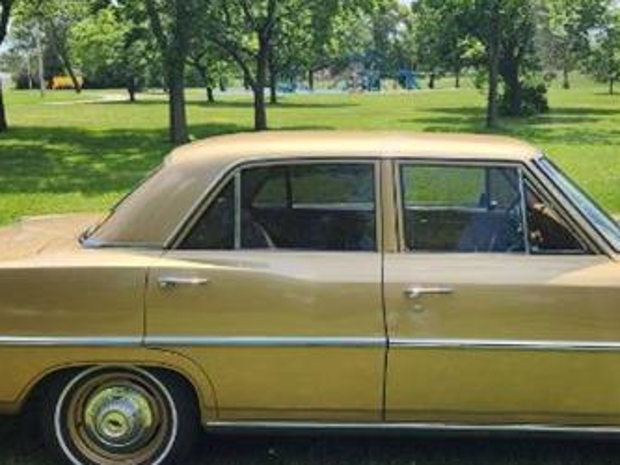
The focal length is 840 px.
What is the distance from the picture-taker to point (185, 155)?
4.15 meters

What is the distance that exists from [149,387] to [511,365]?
168 centimetres

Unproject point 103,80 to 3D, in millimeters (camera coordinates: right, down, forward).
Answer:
(-18876, -14035, 79265)

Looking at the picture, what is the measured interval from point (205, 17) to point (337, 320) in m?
18.1

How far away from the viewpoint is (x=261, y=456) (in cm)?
430

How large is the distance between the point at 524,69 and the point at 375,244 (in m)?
38.0

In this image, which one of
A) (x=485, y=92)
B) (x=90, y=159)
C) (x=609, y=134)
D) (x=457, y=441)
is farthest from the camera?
(x=485, y=92)

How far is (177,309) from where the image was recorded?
3.86m

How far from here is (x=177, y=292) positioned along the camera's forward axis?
386 cm

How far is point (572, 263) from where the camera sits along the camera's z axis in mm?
3733

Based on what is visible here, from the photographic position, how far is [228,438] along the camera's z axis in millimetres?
4472

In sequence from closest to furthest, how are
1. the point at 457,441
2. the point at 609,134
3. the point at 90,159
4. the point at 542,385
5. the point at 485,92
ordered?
the point at 542,385 → the point at 457,441 → the point at 90,159 → the point at 609,134 → the point at 485,92

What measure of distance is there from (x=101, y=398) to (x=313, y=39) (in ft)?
82.7

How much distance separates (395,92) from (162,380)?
75290 millimetres

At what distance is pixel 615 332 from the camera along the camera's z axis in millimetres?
3619

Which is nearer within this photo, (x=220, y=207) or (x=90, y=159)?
(x=220, y=207)

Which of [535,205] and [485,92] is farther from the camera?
[485,92]

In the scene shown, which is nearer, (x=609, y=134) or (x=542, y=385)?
(x=542, y=385)

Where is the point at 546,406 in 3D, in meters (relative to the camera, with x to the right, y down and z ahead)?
(1.07, 0.79, 3.73)

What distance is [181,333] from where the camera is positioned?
12.7ft

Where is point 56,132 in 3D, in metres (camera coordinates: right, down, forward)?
(-8.12, -3.24, 28.04)

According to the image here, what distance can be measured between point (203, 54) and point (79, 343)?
97.4 ft

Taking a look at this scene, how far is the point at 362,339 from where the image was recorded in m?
3.74
